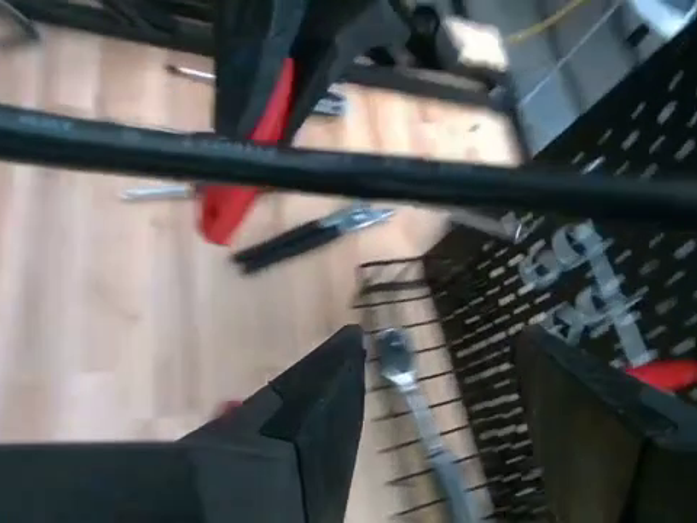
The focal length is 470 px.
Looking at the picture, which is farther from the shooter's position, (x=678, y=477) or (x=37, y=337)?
(x=37, y=337)

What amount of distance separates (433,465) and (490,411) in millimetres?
69

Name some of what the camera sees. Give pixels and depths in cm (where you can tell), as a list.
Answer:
- wire basket [423,314]
- silver ratchet [411,387]: 43.4 cm

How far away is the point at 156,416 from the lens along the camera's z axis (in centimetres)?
38.9

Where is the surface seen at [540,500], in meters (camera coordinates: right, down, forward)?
(0.152, 0.189, 0.354)

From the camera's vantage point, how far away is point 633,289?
27.7 cm

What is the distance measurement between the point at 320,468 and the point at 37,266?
0.421 meters

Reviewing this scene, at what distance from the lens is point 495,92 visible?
2.313 ft

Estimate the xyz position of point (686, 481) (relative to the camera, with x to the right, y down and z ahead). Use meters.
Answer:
(0.038, 0.025, 0.048)

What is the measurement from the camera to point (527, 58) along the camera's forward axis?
2177 millimetres

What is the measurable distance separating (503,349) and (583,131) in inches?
7.38

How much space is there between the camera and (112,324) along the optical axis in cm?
40.7

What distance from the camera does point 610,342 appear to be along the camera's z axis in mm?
292

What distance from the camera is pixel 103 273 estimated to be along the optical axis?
422mm

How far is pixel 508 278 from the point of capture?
38.2cm

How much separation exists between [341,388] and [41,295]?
0.403 meters

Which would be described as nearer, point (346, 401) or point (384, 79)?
point (346, 401)

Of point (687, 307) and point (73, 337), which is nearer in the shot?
point (687, 307)
